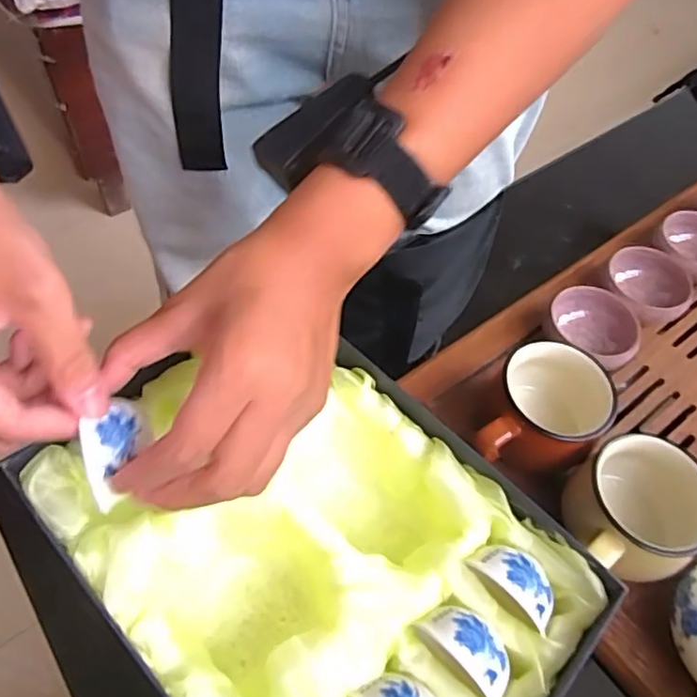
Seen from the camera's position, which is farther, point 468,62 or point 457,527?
point 457,527

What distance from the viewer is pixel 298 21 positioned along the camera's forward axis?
0.380 m

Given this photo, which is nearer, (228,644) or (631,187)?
(228,644)

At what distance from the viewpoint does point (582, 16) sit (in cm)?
26.8

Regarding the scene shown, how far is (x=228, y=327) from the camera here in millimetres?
248

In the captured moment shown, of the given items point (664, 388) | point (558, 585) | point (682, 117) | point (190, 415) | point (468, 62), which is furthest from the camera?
point (682, 117)

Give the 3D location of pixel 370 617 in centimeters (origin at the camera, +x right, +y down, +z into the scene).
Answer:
(0.9, 12.3, 29.5)

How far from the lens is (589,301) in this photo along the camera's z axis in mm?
475

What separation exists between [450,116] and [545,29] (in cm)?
5.4

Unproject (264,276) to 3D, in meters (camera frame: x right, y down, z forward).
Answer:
(-0.037, -0.032, 0.264)

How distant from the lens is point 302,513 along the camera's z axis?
1.042 feet

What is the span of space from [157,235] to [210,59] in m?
0.156

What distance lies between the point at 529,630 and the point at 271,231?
0.716ft

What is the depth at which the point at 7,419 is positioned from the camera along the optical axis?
24.3 cm

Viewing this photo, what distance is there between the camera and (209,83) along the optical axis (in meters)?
0.385

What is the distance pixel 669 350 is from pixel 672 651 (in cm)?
22.1

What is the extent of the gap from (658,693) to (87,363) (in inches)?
13.51

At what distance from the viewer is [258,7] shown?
36.7cm

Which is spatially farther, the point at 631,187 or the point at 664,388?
the point at 631,187

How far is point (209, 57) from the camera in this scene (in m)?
0.374

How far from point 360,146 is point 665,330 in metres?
0.339

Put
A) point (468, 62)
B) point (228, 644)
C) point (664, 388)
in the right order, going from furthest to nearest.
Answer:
point (664, 388), point (228, 644), point (468, 62)

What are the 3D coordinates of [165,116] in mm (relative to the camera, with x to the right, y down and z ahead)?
(-125, -159, 411)
